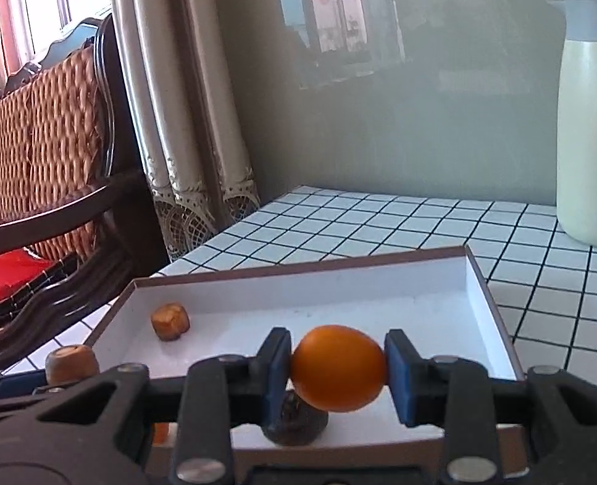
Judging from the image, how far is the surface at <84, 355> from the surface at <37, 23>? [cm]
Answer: 181.3 cm
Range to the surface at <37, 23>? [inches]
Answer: 57.6 in
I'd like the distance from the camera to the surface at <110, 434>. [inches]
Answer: 2.6 in
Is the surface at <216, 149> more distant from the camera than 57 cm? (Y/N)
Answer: Y
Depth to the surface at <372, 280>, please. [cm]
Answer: 40.7 cm
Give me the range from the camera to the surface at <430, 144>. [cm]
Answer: 60.7 cm
